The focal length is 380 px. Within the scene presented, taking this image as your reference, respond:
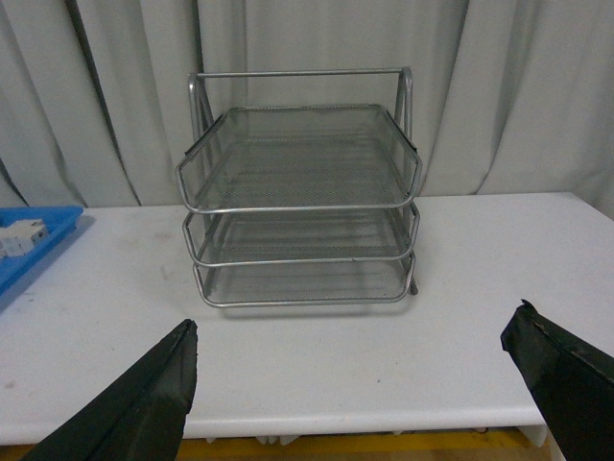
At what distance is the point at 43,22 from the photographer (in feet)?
1.904

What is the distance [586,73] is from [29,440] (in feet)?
2.969

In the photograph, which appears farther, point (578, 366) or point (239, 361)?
point (239, 361)

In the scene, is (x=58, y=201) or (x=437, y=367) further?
(x=58, y=201)

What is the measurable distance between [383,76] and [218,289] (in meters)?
0.434

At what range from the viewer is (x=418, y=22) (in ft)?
1.934

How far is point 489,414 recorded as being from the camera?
1.191 feet

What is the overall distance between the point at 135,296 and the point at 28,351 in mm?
134

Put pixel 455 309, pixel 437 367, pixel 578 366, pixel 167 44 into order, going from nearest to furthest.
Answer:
pixel 578 366
pixel 437 367
pixel 455 309
pixel 167 44

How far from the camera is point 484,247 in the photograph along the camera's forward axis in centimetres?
60.5

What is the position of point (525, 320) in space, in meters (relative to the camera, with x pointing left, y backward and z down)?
(-0.054, -0.094, 0.021)

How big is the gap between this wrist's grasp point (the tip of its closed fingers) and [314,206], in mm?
296

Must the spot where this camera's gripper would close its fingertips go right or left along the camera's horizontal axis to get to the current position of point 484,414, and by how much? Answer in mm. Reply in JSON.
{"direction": "right", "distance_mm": 162}

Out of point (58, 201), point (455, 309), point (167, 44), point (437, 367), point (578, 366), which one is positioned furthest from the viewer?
point (58, 201)

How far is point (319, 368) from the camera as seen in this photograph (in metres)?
0.414

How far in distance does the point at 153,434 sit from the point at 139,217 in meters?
0.720

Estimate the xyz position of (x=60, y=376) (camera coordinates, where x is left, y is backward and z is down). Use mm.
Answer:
(275, -421, 157)

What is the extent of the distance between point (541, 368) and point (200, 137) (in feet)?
1.605

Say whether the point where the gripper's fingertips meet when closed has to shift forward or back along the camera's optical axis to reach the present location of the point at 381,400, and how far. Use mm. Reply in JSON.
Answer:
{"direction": "forward", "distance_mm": 277}

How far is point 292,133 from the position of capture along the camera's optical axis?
691 millimetres

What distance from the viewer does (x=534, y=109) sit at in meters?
0.654

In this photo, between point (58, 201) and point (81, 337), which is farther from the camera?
point (58, 201)

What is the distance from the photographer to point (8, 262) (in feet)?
1.995

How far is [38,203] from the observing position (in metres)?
0.768

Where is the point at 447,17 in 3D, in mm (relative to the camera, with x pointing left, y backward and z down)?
(-217, -588, -338)

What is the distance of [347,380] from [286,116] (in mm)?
461

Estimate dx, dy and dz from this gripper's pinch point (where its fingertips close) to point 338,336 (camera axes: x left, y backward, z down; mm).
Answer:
(-28, -353, 98)
